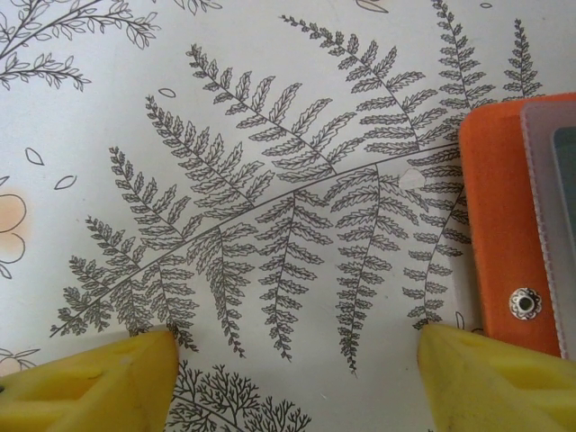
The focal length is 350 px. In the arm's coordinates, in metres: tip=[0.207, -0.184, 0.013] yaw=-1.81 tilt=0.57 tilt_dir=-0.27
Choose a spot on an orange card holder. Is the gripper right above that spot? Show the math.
Orange card holder: at (497, 179)
Going straight down, the gripper lands at: (297, 343)
Offset right in the picture ~ 0.051 m
Offset up in the picture ~ 0.041 m
Picture right, in the arm's axes = (cos(yaw), sin(yaw)) = (cos(-1.81), sin(-1.81)) = (-0.237, -0.972)
Picture up, in the arm's axes = (-sin(yaw), cos(yaw)) = (0.972, -0.237)
Move = offset right * picture right + offset up * picture up = 0.051 * (-0.237, -0.972) + 0.041 * (0.972, -0.237) = (0.028, -0.059) m
Goal = tip + move = (0.207, -0.184) + (0.028, -0.059) = (0.235, -0.243) m
Length of the move = sqrt(0.028**2 + (-0.059)**2) = 0.065 m
Lined up (within 0.02 m)? 0.065 >= 0.02, so no
